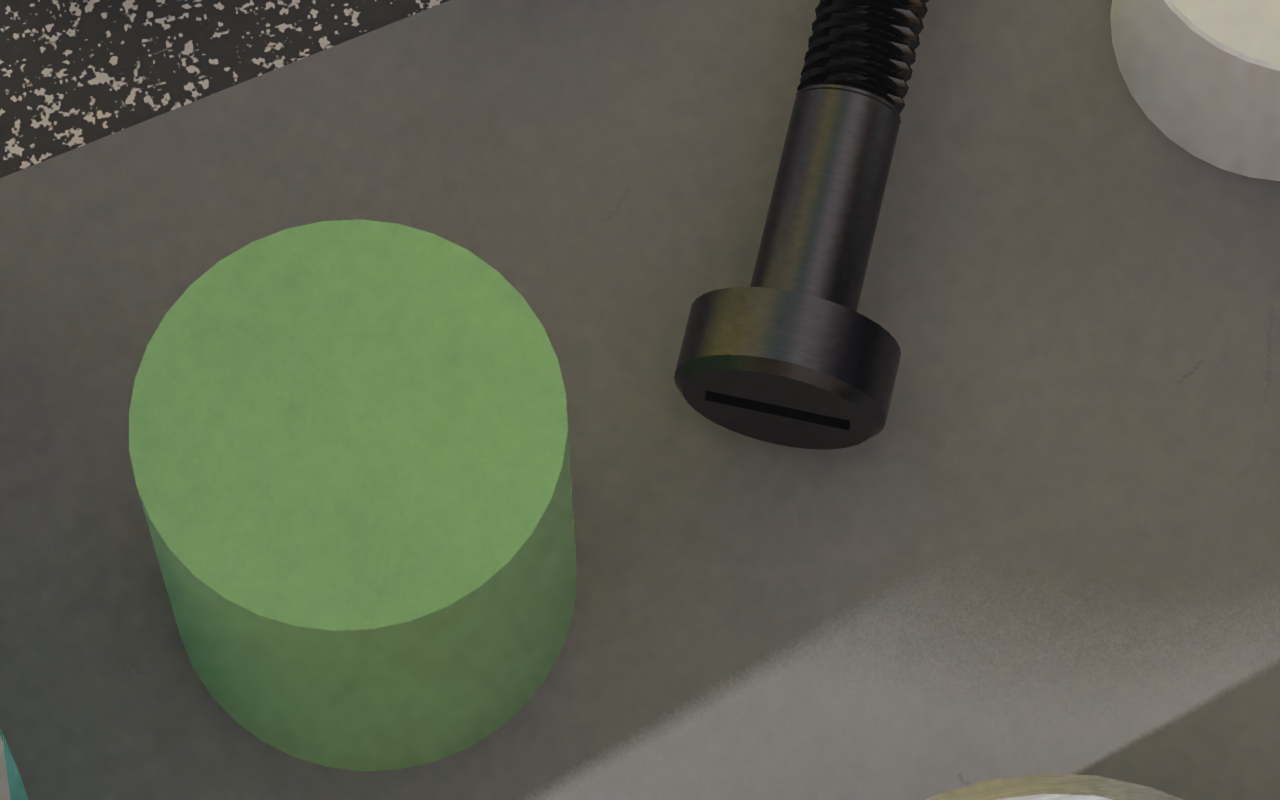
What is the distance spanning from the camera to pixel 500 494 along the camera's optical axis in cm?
67.3

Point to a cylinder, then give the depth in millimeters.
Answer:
[359,491], 673 millimeters

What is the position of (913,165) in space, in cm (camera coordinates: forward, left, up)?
(75.7, -4.0, 3.4)

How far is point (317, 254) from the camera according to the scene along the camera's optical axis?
0.685 metres

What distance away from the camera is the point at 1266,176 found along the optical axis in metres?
0.754

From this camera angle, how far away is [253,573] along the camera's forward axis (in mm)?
669

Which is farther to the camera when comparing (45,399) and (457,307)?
(45,399)

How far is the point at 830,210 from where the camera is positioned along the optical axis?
729 mm

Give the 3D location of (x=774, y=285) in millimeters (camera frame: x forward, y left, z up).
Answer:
(726, -19, 16)

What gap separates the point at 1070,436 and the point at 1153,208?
1.48 inches

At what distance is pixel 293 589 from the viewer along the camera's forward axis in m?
0.668

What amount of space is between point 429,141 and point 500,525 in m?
0.104

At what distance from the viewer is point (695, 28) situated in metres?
0.765

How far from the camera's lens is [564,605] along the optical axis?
0.719m

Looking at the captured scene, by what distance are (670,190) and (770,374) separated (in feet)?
0.167

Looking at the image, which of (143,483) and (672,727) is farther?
(672,727)

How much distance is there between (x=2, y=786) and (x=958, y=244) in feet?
0.549
